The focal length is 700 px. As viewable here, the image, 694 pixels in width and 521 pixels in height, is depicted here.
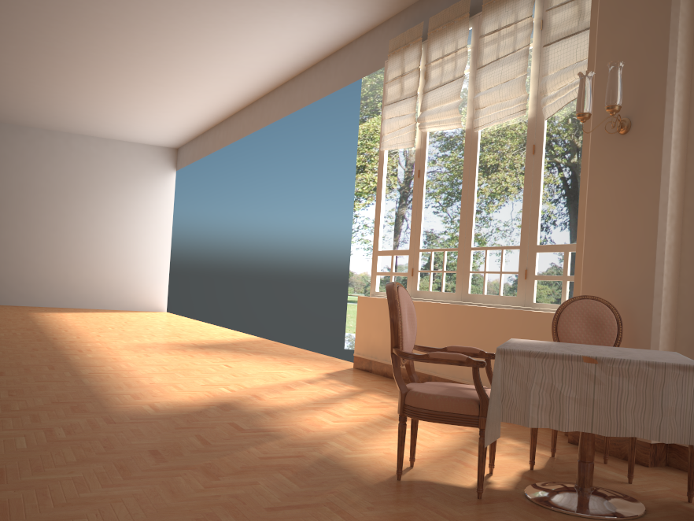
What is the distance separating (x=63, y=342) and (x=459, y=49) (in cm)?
564

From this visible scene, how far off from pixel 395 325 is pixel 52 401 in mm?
2644

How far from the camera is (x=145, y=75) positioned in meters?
11.0

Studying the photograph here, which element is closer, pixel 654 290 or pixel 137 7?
pixel 654 290

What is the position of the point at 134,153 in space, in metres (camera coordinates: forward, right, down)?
(16.61, -5.06, -2.55)

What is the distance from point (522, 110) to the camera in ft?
18.7

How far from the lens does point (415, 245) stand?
705 centimetres

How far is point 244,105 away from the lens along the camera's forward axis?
41.1 feet

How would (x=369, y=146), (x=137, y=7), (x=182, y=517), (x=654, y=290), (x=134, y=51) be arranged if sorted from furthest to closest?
(x=369, y=146) → (x=134, y=51) → (x=137, y=7) → (x=654, y=290) → (x=182, y=517)

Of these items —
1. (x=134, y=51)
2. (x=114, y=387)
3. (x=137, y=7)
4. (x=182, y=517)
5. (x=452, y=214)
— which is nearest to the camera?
(x=182, y=517)

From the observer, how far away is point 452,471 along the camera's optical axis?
137 inches

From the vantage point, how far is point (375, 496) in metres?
2.97

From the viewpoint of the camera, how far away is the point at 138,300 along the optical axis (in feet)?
54.6

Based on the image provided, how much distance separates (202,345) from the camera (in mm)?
9082

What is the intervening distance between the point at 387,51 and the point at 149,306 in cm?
1070

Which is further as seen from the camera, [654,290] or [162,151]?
[162,151]

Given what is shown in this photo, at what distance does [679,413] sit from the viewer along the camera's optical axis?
2664 mm

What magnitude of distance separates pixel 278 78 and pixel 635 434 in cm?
899

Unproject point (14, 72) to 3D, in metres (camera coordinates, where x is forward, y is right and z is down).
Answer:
(11.26, -5.36, -3.03)

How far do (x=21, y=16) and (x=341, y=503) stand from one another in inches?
324

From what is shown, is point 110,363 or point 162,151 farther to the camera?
point 162,151

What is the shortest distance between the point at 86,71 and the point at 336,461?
9.36 metres

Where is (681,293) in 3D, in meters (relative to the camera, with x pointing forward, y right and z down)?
(3.93, 1.88, 0.19)
